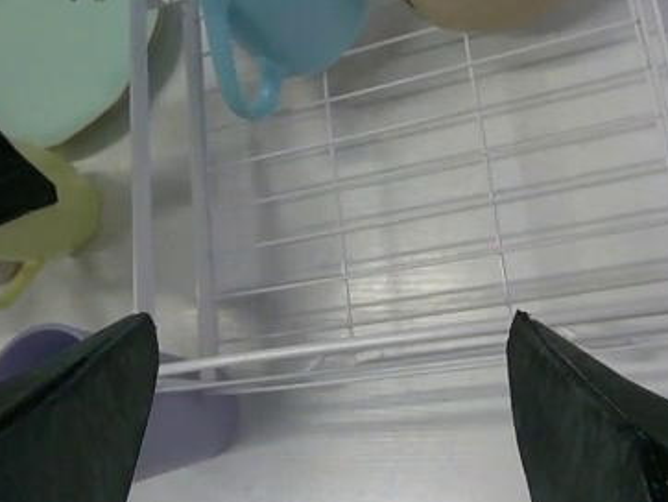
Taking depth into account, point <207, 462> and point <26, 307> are 7.6 inches apart.
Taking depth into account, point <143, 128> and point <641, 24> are 10.5 inches apart.
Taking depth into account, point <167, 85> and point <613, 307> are 13.5 inches apart.
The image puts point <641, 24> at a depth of 14.2 inches.
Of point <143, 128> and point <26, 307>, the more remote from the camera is point <26, 307>.
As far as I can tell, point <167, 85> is 20.8 inches from the camera.
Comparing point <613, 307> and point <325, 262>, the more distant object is point <325, 262>.
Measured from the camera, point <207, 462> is 17.9 inches away.
